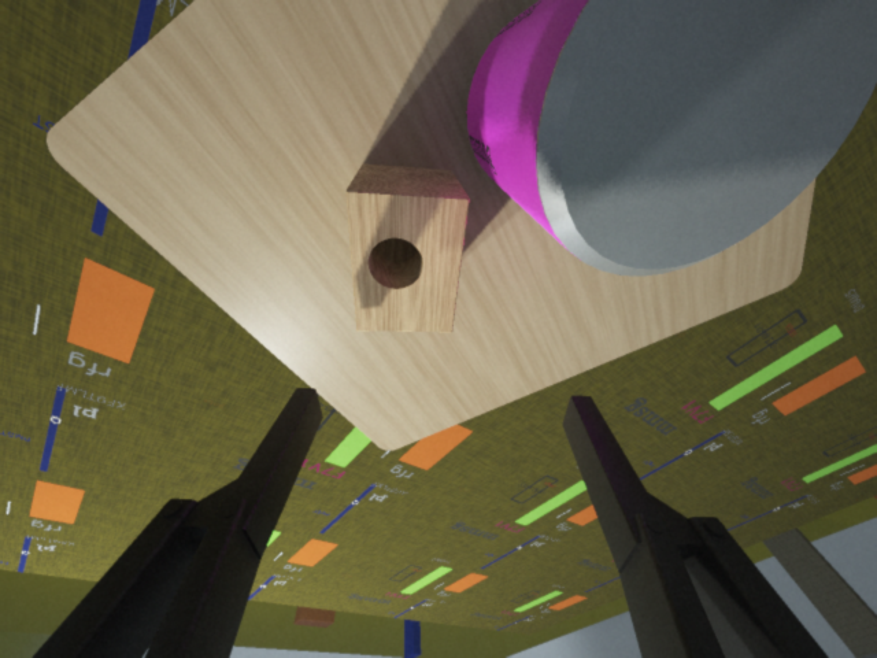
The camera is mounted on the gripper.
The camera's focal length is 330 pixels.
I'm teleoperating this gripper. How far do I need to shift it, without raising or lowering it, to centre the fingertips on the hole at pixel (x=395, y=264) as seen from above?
Approx. 4.8 centimetres
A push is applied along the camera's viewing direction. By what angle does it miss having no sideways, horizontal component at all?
Approx. 35 degrees
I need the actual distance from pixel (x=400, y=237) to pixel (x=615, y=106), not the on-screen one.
Approx. 8.2 centimetres
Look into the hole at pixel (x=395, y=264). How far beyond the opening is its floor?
Approx. 2.9 centimetres
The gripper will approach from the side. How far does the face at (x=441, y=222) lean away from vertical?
Approx. 90 degrees
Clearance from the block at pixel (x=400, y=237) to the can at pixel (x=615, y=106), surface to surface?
Approx. 1.3 centimetres
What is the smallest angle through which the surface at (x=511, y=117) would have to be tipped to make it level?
Approx. 90 degrees
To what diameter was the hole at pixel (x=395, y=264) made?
Approx. 2.3 centimetres
